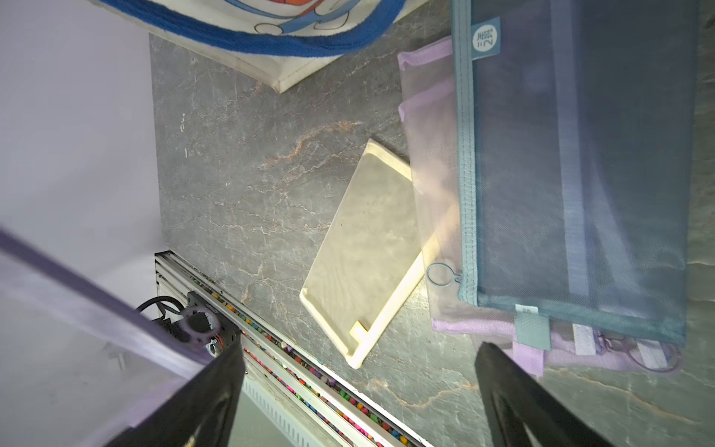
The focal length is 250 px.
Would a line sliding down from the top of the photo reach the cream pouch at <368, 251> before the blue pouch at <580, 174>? no
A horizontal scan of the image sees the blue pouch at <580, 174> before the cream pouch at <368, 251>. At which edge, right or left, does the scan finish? left
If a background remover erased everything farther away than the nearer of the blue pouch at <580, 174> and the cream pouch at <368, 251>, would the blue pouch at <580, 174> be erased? no
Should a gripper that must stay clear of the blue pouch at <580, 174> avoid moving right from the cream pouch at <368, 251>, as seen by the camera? yes
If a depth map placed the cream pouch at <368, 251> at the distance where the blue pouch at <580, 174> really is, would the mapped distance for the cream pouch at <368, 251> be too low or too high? too low
